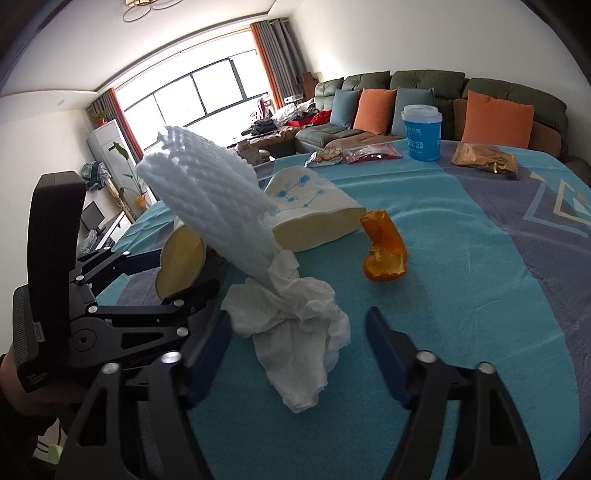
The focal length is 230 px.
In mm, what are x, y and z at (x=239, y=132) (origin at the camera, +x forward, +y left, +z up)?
(4425, 1296, 2764)

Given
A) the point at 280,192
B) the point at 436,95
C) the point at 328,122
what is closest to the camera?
the point at 280,192

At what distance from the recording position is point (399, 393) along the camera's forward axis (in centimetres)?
6.2

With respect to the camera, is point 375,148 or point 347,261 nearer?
point 347,261

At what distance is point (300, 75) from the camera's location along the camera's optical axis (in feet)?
9.135

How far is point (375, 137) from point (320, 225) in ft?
5.114

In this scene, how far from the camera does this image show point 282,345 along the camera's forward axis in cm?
12.7

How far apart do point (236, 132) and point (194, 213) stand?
17.308 ft

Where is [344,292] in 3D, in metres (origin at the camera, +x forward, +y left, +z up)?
(0.150, -0.032, -0.025)

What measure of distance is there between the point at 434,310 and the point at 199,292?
159 millimetres

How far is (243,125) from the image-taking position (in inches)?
172.32

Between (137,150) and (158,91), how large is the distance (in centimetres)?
195.9

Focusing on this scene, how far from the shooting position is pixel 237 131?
14.458 ft

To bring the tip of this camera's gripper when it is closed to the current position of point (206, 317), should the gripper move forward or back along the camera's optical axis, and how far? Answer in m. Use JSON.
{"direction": "forward", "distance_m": 0.036}

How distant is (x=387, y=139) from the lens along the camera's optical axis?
132.4 centimetres

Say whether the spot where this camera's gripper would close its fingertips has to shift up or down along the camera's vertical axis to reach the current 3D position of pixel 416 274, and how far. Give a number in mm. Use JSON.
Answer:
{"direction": "up", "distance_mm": 24}

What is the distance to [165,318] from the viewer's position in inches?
4.38

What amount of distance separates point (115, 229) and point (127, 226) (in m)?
0.329

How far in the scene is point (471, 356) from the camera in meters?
0.088

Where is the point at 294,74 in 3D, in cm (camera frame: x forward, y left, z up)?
(285.4, 4.1, 298.0)

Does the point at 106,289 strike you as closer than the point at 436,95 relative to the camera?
Yes

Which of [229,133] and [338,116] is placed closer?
[338,116]

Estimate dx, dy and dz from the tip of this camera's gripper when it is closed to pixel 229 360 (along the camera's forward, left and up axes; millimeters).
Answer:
(3, 46, -32)

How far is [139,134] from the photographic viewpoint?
355.7 cm

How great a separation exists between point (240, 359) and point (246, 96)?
5.454 m

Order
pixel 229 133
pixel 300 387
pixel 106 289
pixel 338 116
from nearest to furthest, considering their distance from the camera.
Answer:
pixel 300 387 < pixel 106 289 < pixel 338 116 < pixel 229 133

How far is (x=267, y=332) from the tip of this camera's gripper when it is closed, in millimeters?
24
